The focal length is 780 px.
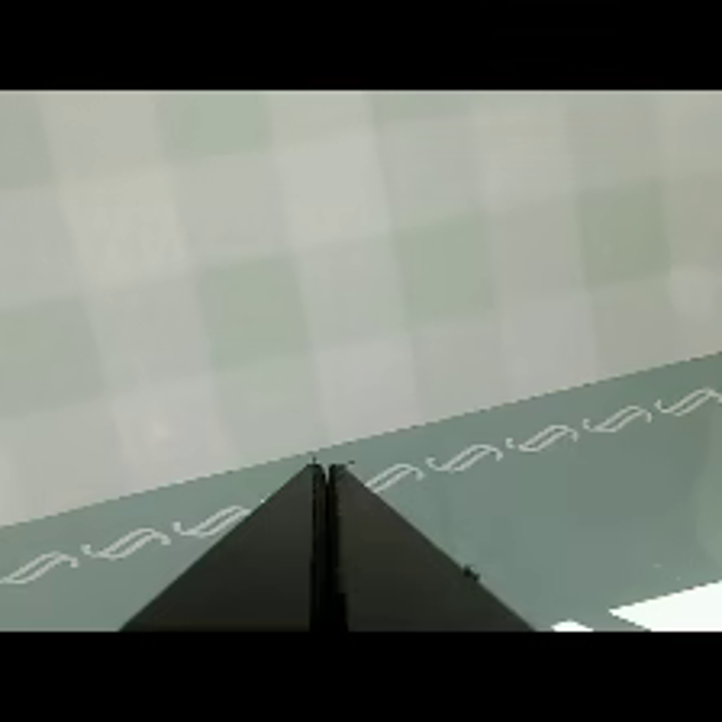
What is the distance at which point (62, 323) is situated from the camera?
0.28 m

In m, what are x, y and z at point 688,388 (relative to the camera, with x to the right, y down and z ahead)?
(0.155, 0.007, 0.340)

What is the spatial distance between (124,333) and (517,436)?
0.544 ft

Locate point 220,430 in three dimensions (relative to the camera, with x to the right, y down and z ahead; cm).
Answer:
(-4.5, 2.2, 30.2)

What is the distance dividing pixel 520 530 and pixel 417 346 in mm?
94

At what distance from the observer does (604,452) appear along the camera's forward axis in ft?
1.10

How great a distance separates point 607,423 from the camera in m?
0.34

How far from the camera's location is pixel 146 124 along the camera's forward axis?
27.8cm

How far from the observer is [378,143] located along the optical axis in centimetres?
29.5

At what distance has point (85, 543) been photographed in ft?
0.98

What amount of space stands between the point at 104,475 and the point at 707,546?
0.27m

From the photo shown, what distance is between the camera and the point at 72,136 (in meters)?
0.27

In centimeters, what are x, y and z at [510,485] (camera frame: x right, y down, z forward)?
(7.5, 4.8, 33.0)

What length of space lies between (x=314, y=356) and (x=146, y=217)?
8.2cm

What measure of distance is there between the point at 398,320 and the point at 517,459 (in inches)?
3.16

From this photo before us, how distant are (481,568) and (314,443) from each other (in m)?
0.09

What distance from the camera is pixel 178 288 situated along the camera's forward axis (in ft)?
0.95

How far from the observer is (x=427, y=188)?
302 millimetres
